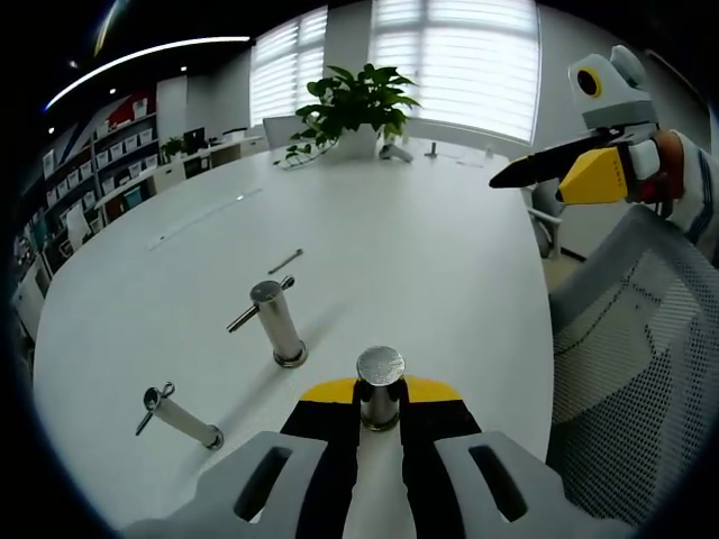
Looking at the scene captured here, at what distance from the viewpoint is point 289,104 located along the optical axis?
8.704ft

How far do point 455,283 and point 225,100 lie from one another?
5.509 m

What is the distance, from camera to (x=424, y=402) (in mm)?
82

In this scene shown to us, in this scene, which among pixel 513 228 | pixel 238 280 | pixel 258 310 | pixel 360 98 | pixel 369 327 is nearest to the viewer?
pixel 258 310

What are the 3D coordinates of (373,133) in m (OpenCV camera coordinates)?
(-0.010, -0.487, 0.714)

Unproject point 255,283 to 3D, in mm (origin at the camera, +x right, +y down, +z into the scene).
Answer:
(-126, 8, 227)

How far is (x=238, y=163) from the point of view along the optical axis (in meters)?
0.807

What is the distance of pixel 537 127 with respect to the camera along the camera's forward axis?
149.7cm

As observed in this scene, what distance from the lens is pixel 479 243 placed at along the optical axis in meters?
0.314

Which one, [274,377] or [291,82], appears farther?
[291,82]

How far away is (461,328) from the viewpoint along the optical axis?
0.193 metres

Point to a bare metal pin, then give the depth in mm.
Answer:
[381,372], 94 mm

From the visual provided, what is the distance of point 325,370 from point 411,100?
0.793 meters

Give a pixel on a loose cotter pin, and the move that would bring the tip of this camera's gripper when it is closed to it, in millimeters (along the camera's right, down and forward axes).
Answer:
(287, 262), offset (-104, -74, 141)

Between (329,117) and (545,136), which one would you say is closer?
(329,117)

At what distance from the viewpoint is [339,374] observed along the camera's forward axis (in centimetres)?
15.6

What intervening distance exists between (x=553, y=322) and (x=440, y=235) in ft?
0.627

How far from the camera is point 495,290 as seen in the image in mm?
235

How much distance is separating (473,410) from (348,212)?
32.3 cm
